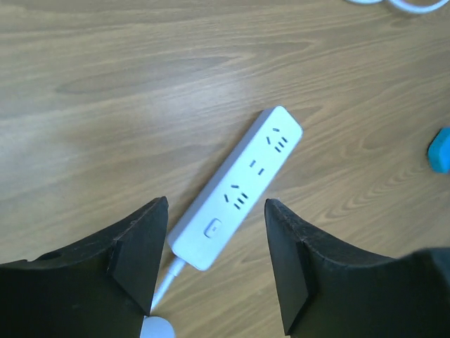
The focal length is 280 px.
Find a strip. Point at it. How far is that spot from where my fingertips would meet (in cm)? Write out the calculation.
Where the fingertips would meet: pixel (216, 203), depth ≈ 14.9 cm
Strip: pixel (239, 190), depth ≈ 26.0 cm
Forward = object depth − fingertip depth = 26.0 − 14.9 = 11.1 cm
Right of the fingertips ≈ 1.8 cm
Down from the fingertips ≈ 0.0 cm
Distance = √(forward² + right² + down²) = √(11.1² + 1.8² + 0.0²) = 11.2 cm
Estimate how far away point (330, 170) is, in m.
0.345
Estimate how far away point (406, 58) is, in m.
0.386
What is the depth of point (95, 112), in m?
0.225
